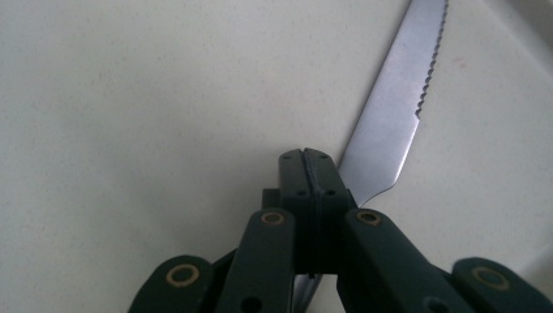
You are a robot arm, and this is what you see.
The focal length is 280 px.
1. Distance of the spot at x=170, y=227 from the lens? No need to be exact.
The depth is 117mm.
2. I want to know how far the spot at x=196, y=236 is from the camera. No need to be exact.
Roughly 116mm from the viewpoint.
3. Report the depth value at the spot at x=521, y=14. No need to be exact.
104mm or so.
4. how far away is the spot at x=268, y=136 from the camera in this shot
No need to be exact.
Roughly 113mm.
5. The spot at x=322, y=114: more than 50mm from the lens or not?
Yes
